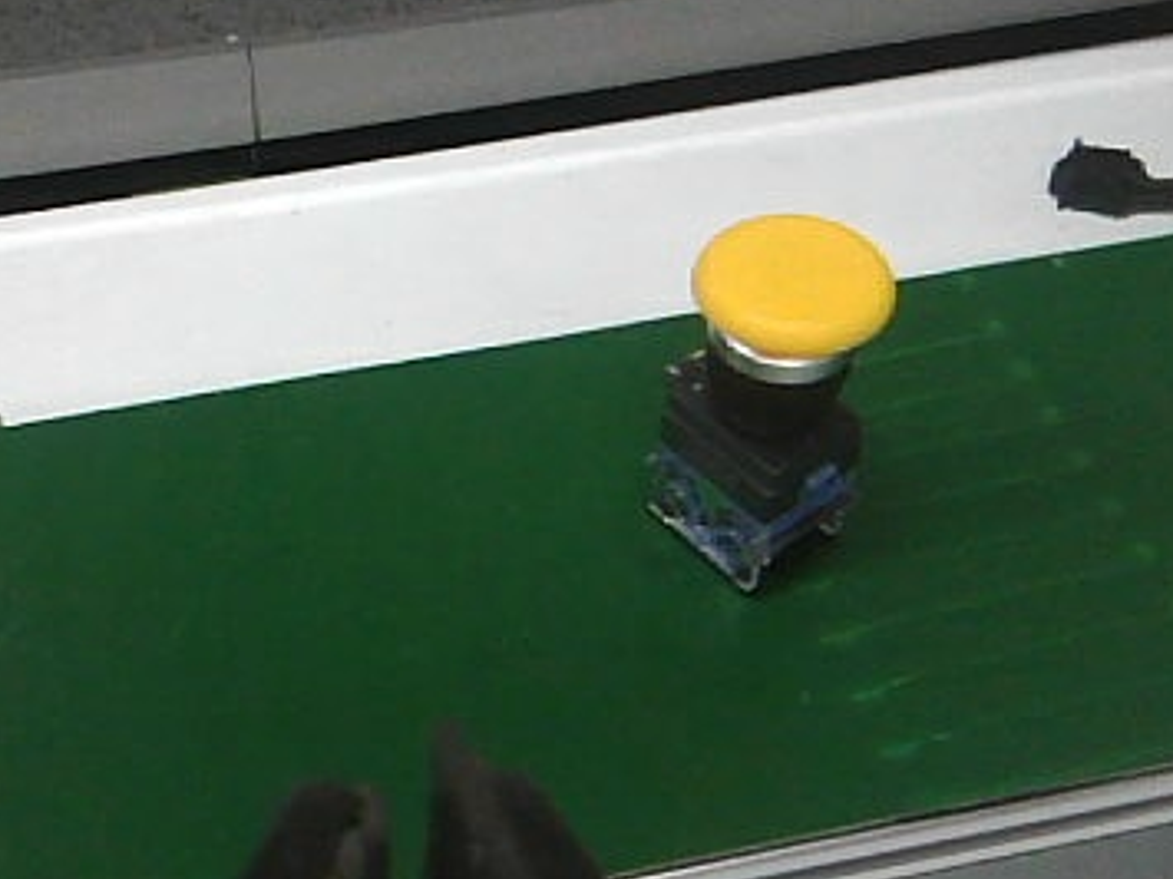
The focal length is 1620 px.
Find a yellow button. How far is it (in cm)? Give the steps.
Position in the image: (797, 285)
Edges: (695, 287), (893, 287)
Apparent span = 893 - 695 = 198 px
True span: about 3.5 cm
Depth = focal length * true span / apparent span = 1620 * 3.5 / 198 = 28.6 cm
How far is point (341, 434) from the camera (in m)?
0.389
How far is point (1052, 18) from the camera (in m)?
0.594
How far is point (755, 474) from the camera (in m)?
0.327
